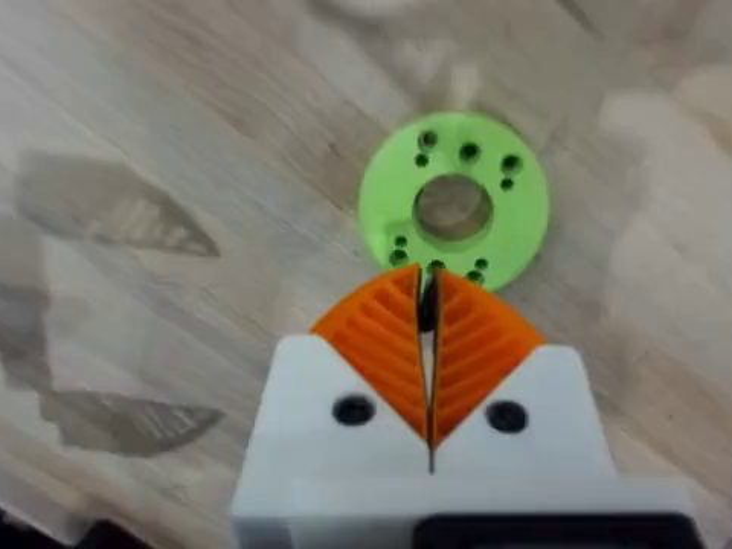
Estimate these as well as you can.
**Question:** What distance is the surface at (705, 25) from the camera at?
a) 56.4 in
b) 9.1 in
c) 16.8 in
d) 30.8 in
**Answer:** b) 9.1 in

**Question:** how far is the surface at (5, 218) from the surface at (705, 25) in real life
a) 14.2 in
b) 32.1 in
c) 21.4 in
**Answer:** a) 14.2 in

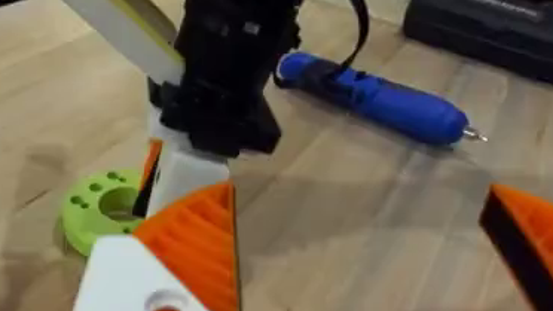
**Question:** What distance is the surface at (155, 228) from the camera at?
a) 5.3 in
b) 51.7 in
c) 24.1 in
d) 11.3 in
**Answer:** a) 5.3 in

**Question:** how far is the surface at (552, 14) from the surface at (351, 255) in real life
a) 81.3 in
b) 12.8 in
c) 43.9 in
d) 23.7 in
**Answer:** d) 23.7 in

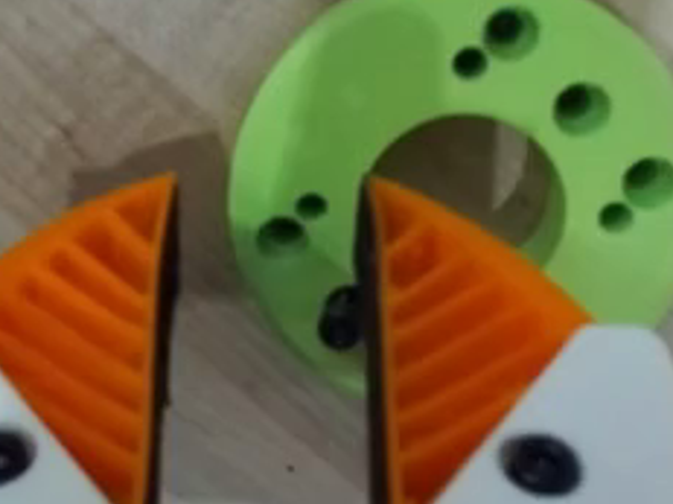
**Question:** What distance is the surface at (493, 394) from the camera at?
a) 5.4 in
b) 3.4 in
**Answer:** a) 5.4 in

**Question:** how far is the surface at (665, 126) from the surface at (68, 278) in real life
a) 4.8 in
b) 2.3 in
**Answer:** a) 4.8 in

